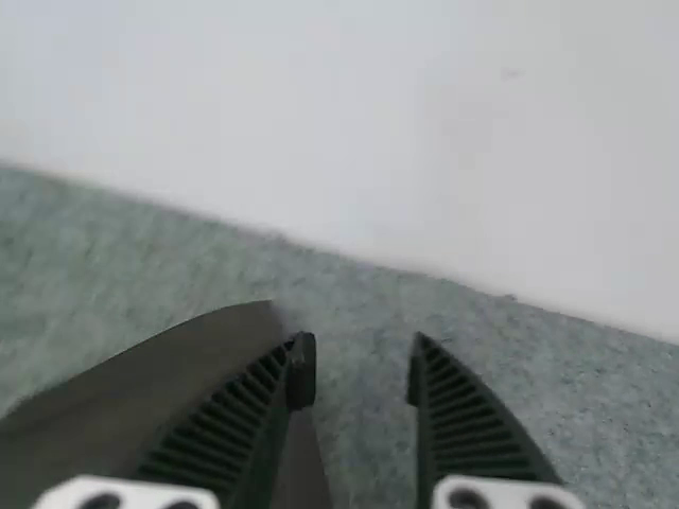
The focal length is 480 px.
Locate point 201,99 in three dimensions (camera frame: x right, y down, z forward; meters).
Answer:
(-0.060, -0.067, 0.216)

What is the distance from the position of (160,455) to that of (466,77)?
168 millimetres

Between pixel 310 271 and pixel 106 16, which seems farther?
pixel 310 271

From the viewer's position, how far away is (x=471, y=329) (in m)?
0.255

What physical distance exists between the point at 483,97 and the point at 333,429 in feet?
0.506

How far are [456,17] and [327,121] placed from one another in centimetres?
6.7

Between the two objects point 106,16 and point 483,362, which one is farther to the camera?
point 483,362

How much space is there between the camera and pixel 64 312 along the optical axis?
21.6cm

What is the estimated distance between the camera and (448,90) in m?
0.194

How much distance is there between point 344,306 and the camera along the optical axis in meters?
0.247

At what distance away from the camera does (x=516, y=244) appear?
246 mm

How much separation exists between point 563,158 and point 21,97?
25.0 cm

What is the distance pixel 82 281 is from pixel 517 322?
221mm

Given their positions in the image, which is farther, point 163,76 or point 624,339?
point 624,339

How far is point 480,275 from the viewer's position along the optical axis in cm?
26.8

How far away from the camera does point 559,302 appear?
0.270m

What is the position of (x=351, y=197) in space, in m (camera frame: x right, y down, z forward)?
(0.009, -0.026, 0.241)

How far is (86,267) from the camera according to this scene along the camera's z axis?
230 millimetres

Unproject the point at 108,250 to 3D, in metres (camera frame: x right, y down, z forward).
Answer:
(-0.110, 0.001, 0.236)

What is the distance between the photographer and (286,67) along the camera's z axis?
198mm

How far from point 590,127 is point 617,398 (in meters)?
0.143
